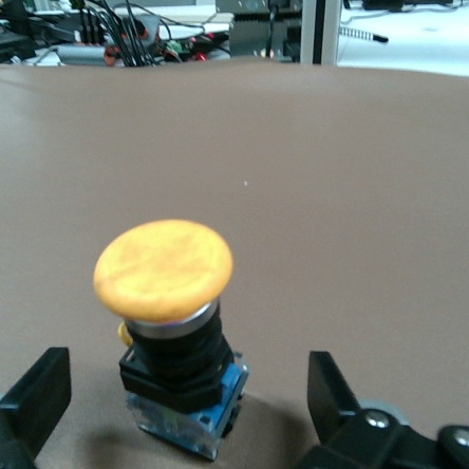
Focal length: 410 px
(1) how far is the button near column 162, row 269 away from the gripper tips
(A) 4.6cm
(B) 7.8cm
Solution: B
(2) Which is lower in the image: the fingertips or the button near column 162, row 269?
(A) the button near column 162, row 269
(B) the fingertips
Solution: B
